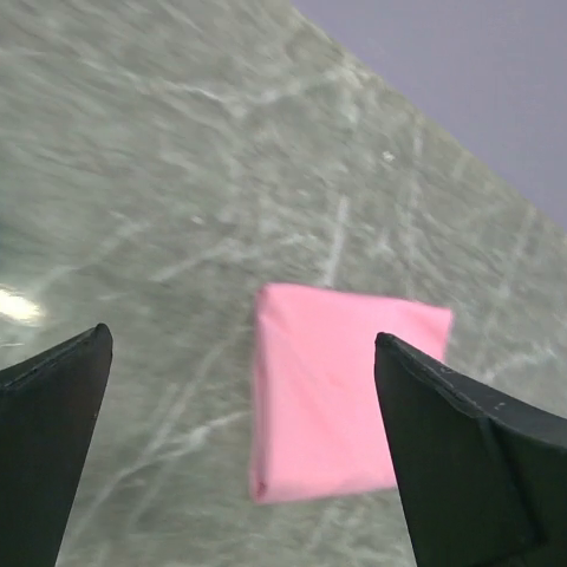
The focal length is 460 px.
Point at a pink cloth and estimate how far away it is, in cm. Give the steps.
Pixel: (320, 443)
Edge pixels: (347, 492), (354, 294)
Span in the image = sqrt((354 - 347)^2 + (492 - 294)^2) = 198 px
Actual span ≈ 17.9 cm
Distance = focal length * actual span / span in the image = 460 * 17.9 / 198 = 41.6 cm
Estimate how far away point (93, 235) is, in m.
0.357
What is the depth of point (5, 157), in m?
0.332
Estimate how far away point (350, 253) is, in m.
0.481
